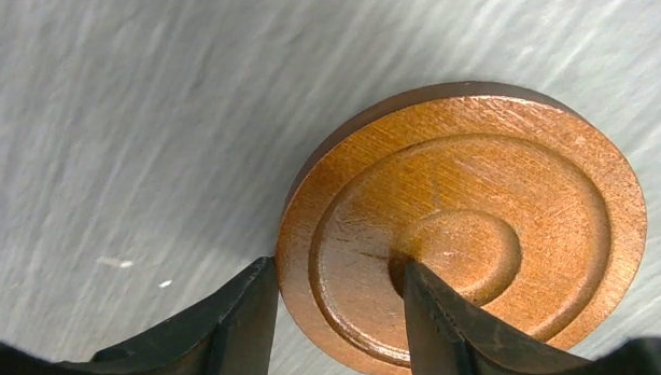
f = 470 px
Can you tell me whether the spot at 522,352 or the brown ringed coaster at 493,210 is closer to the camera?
spot at 522,352

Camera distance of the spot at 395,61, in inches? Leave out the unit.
4.7

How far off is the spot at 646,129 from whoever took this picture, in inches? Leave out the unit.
4.9

